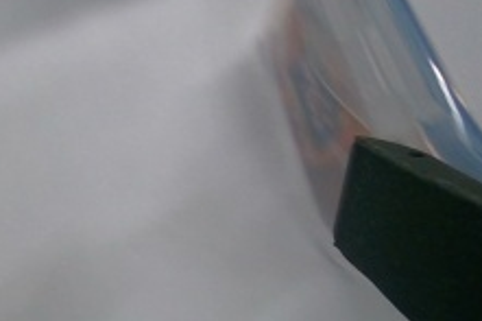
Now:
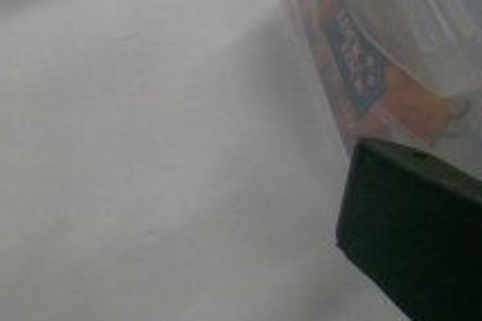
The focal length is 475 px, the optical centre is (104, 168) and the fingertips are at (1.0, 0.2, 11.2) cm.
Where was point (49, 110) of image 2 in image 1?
[45, 136]
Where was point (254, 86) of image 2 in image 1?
[230, 121]
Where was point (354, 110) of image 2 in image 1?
[315, 146]
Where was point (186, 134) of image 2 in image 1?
[171, 162]
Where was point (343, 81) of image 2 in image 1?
[306, 121]
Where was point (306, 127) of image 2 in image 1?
[276, 161]
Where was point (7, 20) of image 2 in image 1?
[7, 52]
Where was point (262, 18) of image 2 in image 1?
[238, 60]
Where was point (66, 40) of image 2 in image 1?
[61, 73]
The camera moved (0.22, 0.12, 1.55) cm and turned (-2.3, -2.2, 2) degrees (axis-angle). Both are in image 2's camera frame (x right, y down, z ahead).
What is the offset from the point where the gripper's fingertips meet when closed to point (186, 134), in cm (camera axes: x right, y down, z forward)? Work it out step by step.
Match in image 1: (171, 162)
Lens distortion: small
With the camera's turn undone = (171, 162) rotated by (2.3, 2.2, -2) degrees = (189, 140)
Shift in y = 140 - 134 = 6 px, too small to triangulate
Depth by eye: about 14.8 cm
Right of the camera = (x - centre x) * depth / focal length = (186 - 104) * 14.8 / 475 = 2.6 cm
Down from the camera = (y - centre y) * depth / focal length = (134 - 168) * 14.8 / 475 = -1.1 cm
Offset = (right, down, depth) - fingertips = (2.6, -1.1, 14.8) - (1.0, 0.2, 11.2) = (1.6, -1.3, 3.6) cm
Between the fingers? no
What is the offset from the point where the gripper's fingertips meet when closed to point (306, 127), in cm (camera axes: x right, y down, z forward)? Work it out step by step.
Match in image 1: (276, 161)
Lens distortion: small
With the camera's turn undone = (276, 161) rotated by (2.3, 2.2, -2) degrees = (297, 135)
Shift in x = 297 - 306 = -9 px, too small to triangulate
Depth by eye: about 15.0 cm
Right of the camera = (x - centre x) * depth / focal length = (306 - 104) * 15.0 / 475 = 6.4 cm
Down from the camera = (y - centre y) * depth / focal length = (127 - 168) * 15.0 / 475 = -1.3 cm
Offset = (right, down, depth) - fingertips = (6.4, -1.3, 15.0) - (1.0, 0.2, 11.2) = (5.4, -1.5, 3.8) cm
Between the fingers? no
